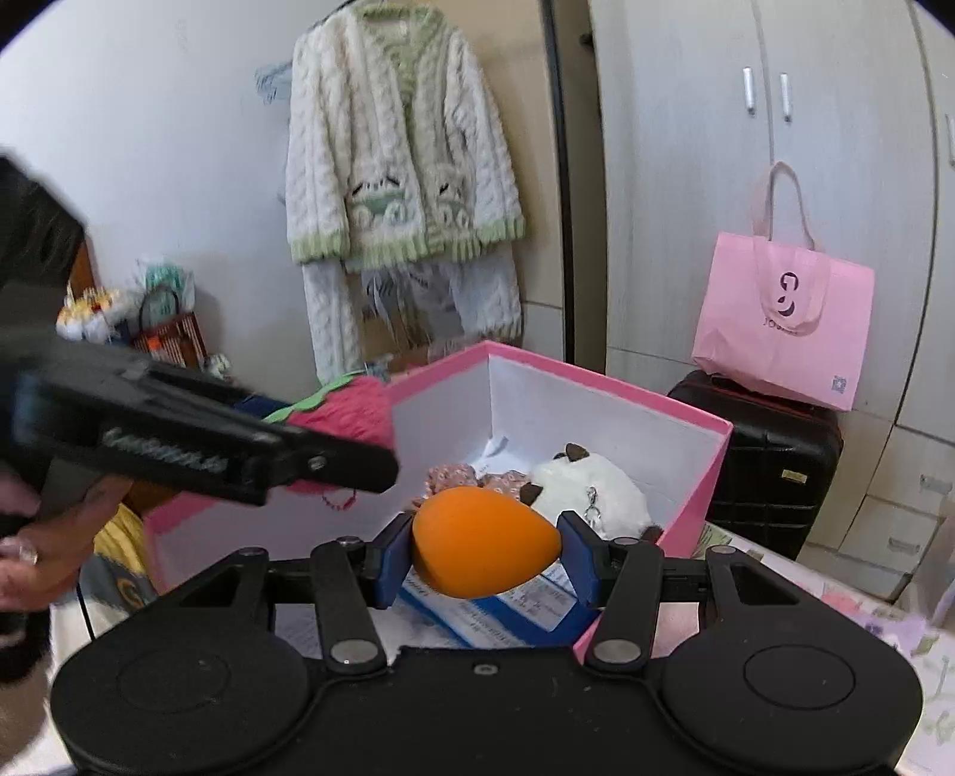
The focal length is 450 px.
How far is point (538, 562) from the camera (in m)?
0.124
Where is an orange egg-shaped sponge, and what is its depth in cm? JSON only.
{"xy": [478, 542], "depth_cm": 12.4}
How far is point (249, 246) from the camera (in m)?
1.212
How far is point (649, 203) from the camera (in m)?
0.783
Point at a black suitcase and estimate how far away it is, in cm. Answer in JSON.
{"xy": [783, 451], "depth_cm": 61.7}
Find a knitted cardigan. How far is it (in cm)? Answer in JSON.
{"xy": [399, 171], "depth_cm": 81.3}
